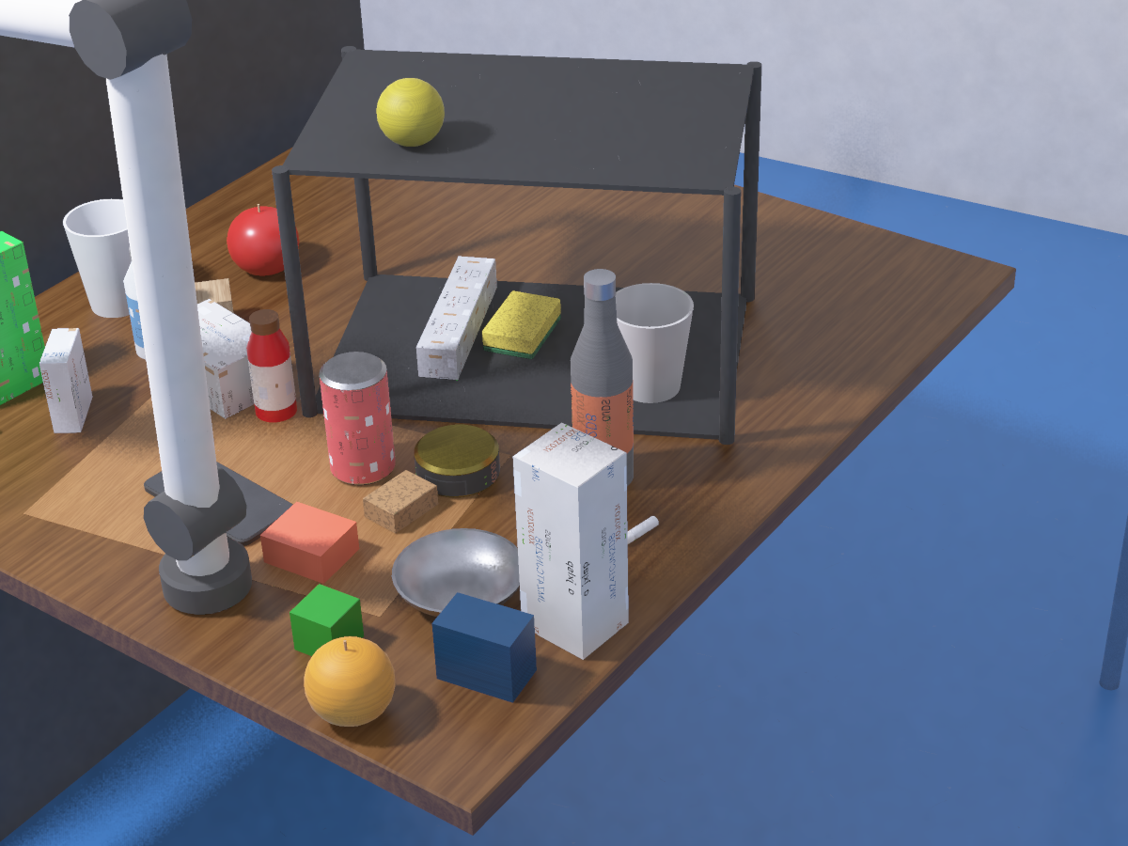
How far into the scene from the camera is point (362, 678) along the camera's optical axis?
167.1cm

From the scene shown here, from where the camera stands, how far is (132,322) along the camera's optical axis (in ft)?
7.16

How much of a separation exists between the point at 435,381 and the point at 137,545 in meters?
0.38

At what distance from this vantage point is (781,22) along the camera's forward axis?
404.2cm

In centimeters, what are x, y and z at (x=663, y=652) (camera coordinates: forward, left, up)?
(295.1, -14.7, -34.0)

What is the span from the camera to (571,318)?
223.5 cm

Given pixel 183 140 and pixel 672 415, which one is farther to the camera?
pixel 183 140

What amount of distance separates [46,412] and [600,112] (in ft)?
2.19

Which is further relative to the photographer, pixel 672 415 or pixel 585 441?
pixel 672 415

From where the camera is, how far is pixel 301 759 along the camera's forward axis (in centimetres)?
279.0

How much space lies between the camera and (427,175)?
1.92 meters

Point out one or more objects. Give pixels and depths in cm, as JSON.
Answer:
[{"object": "ball", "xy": [410, 112], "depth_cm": 192.5}, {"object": "can", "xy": [458, 460], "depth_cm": 196.7}]

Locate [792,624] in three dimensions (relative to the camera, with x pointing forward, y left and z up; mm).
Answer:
(2995, -344, -303)

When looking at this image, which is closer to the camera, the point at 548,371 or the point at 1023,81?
the point at 548,371

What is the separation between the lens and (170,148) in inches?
62.32

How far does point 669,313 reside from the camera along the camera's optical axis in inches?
82.75

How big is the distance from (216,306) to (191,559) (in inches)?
16.90

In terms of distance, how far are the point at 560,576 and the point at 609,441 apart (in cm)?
23.8
